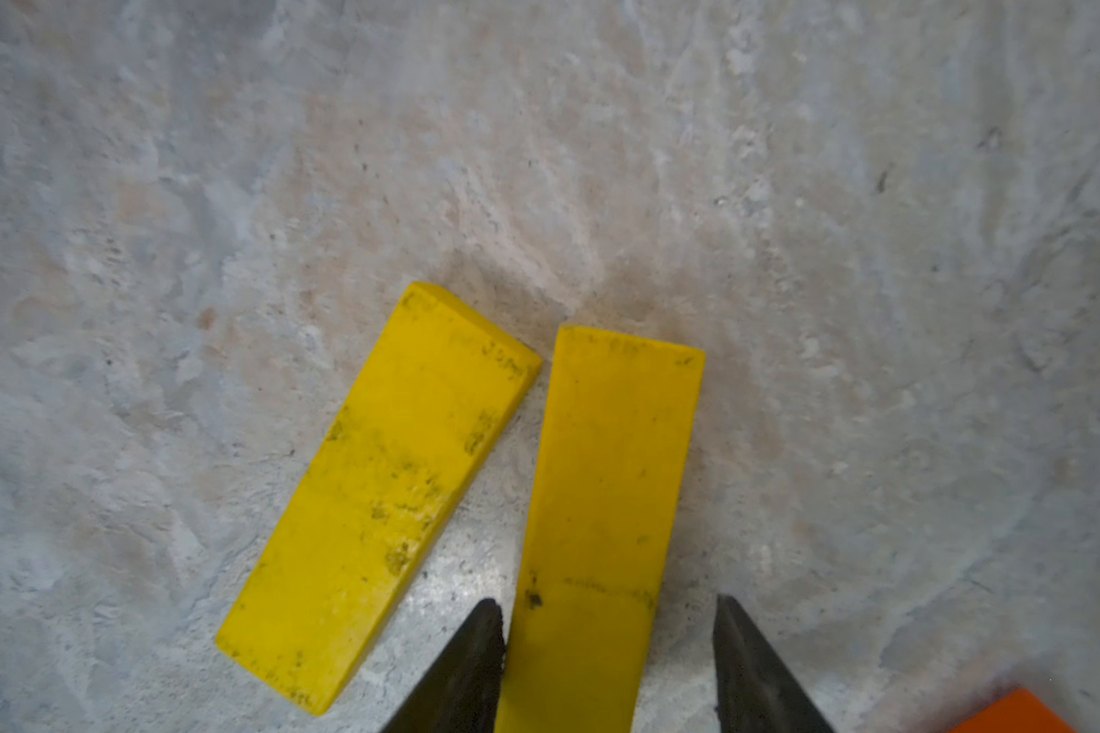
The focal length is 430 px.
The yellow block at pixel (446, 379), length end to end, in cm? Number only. 9.3
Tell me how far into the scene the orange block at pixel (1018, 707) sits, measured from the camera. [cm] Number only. 9.9
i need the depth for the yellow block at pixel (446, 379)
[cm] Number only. 9.0
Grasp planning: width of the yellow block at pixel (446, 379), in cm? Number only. 3.0
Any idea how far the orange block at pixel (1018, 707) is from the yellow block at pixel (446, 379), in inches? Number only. 5.8
